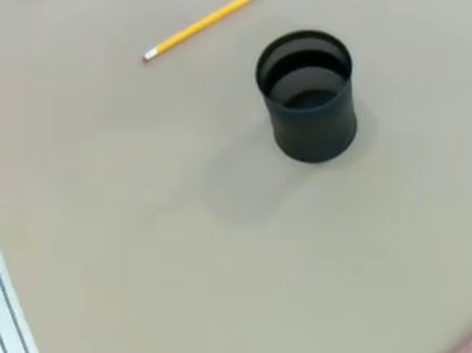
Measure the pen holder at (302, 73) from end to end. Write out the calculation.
Real span ≈ 12.2 cm
Edges: (301, 31), (311, 162)
Span in the image = √((311 − 301)² + (162 − 31)²) = 131 px
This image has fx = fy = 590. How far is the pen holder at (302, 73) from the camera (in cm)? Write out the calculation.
Distance = focal length × real span / span in the image = 590 × 12.2 / 131 = 54.9 cm
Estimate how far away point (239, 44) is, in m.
0.608
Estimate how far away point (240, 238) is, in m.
0.542
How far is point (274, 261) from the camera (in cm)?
53.2
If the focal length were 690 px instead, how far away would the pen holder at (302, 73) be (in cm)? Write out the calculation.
Distance = focal length × real span / span in the image = 690 × 12.2 / 131 = 64.3 cm
